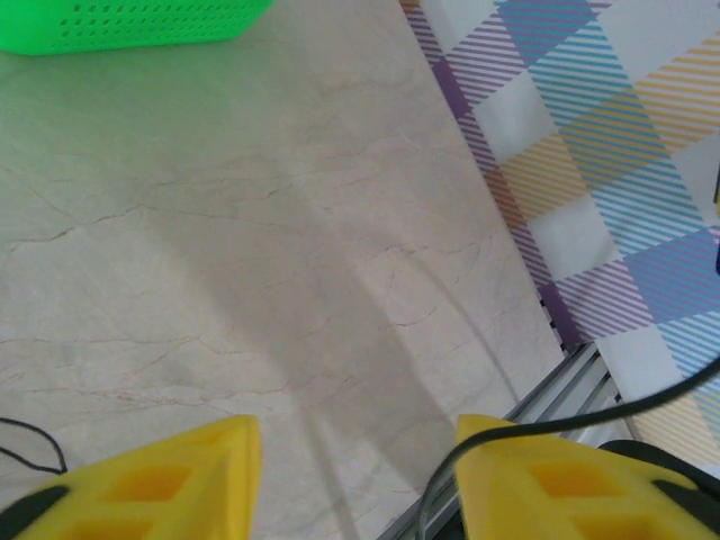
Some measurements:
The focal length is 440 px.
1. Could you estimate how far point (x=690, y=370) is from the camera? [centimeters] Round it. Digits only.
51
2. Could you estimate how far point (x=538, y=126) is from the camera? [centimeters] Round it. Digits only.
56
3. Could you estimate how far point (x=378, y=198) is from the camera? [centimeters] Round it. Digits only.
40
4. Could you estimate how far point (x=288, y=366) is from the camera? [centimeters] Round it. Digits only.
29
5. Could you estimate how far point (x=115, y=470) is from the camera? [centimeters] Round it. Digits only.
7
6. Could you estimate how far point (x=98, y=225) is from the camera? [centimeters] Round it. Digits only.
24
